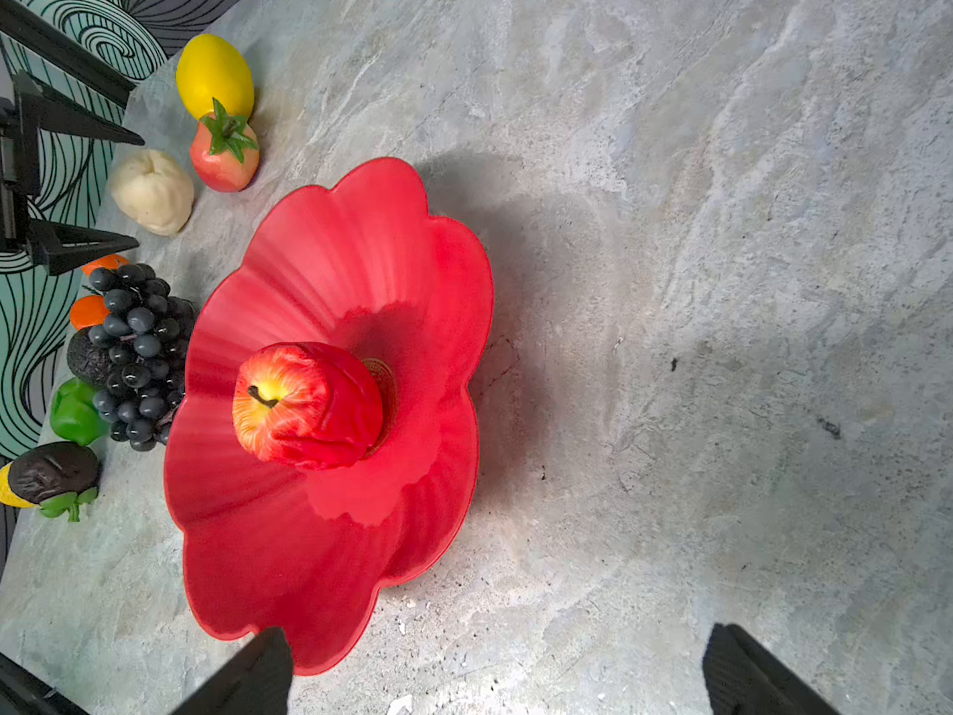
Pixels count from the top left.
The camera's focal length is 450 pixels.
Query: What move in the gripper's own frame would carry the fingertips to the red scalloped fruit bowl near (360, 274) (cm)? Use signs: + is right and up and forward.
Result: [-8.8, +2.1, +23.5]
Query: How much more must the gripper move forward for its fingers to be level with the red apple near (306, 400) (cm)?
Result: 13.4
Query: How far should you strafe to line up with the red apple near (306, 400) (cm)? Count right as positive.
Result: -9.2
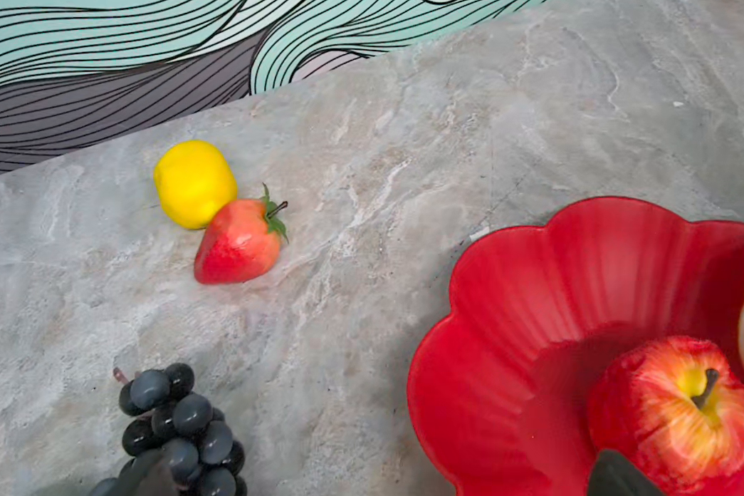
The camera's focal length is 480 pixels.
Query: How much more must the gripper move forward for its fingers to be level with the lemon near (192, 173) (cm)?
Result: 29.7
Query: How far should you strafe to line up with the red apple near (671, 407) (cm)? Count right as positive.
Result: +13.0
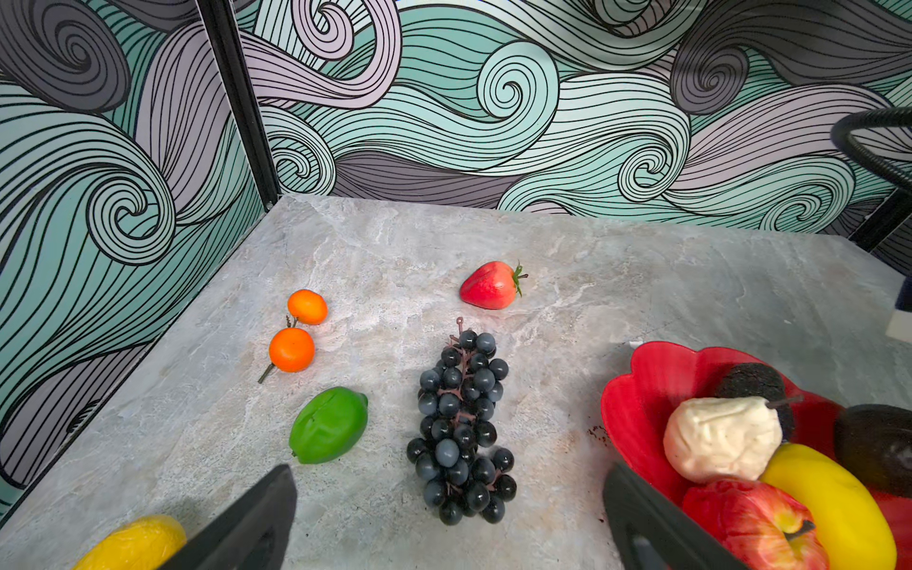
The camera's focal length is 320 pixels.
Query: How much more must the gripper move forward for its fingers to be level with the dark fruit near (505, 485) (cm)?
Result: 10.0
Query: How far should you strafe to line up with the strawberry near (489, 289) (cm)? Count right as positive.
Result: +4.9
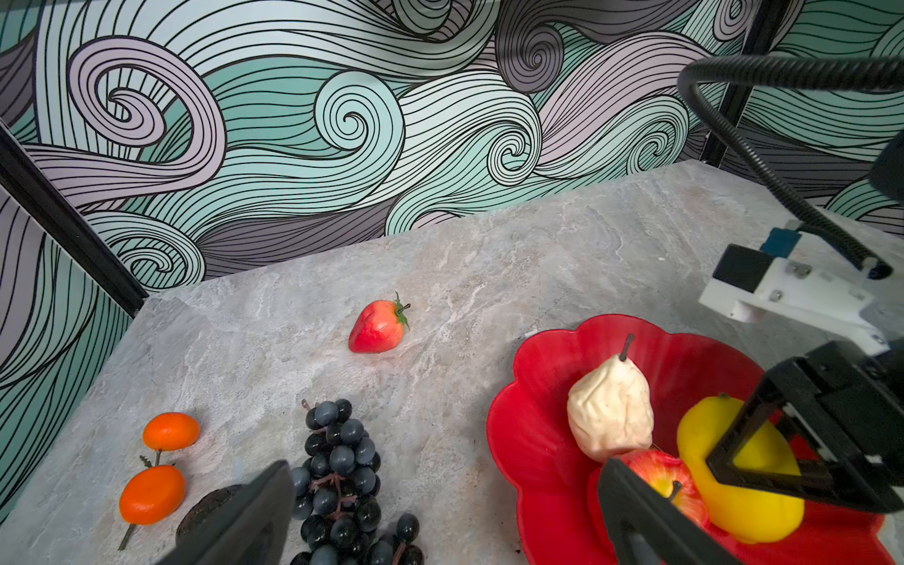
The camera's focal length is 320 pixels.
Query: How much more must the gripper move forward for its fingers to be level with the red strawberry near (378, 332) (cm)?
Result: 24.5
Query: How far should you strafe to line up with the red scalloped fruit bowl near (692, 367) (cm)? Use signs: + is right.
Result: +23.3
